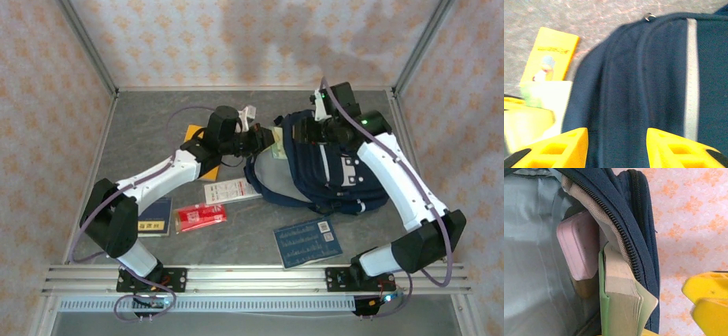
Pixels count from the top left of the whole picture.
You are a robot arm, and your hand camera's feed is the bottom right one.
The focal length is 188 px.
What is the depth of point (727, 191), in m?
0.524
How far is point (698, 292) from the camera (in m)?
0.167
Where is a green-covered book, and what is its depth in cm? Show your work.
Pixel: (618, 314)
Opposite edges: (601, 314), (652, 312)
Size in the image = √((652 - 601)² + (314 - 312)²) = 51 px
Actual size ≈ 1.8 cm
Depth = focal length · actual size / size in the image = 188 · 1.8 / 51 = 6.6 cm
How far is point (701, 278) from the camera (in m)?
0.165
